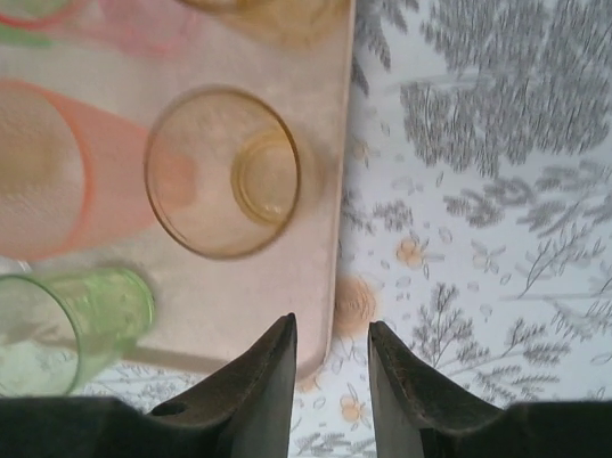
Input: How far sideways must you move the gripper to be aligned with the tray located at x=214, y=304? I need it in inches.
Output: Around 3.1in left.
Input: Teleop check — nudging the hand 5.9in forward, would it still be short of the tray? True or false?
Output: false
